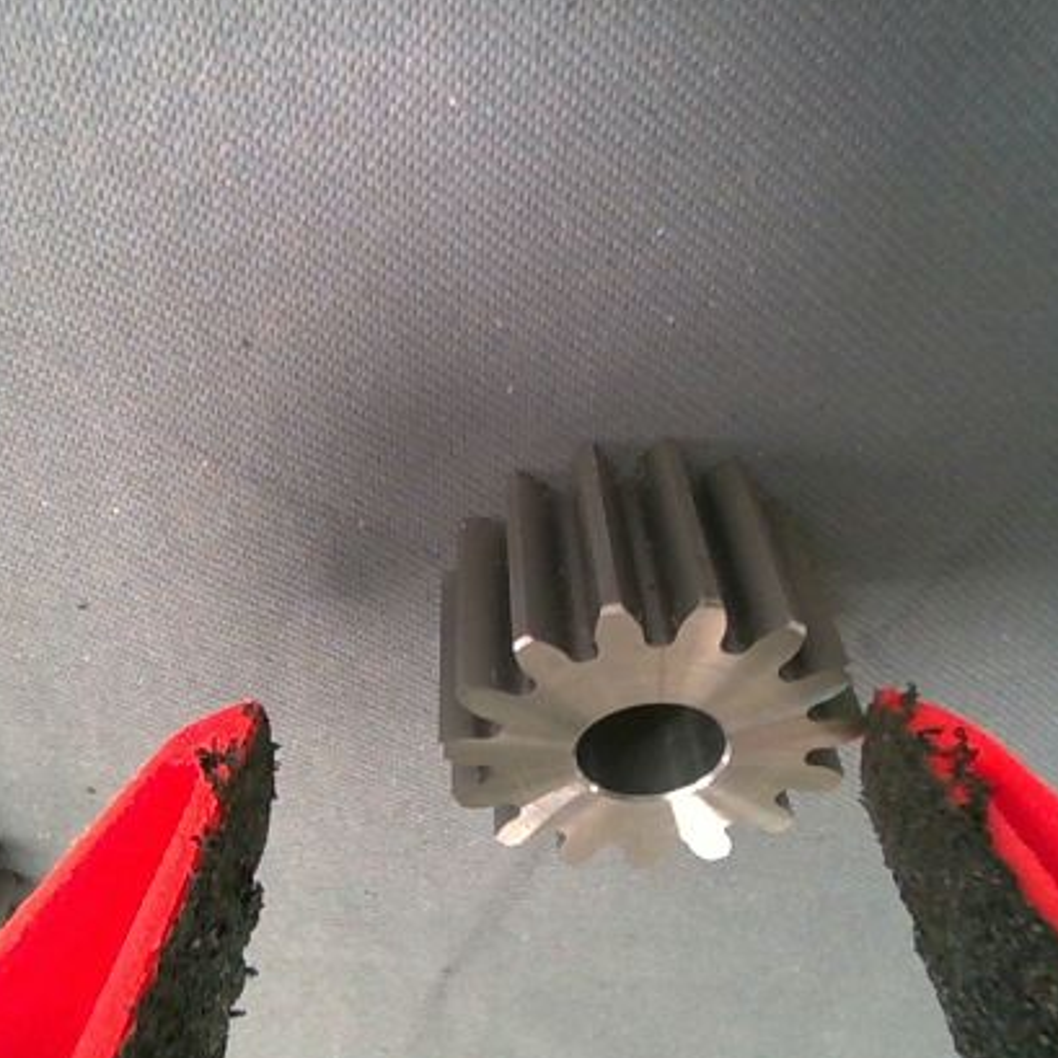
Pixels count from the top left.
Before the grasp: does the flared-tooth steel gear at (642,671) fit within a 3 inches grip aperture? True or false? true
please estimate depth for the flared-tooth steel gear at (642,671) 91 millimeters
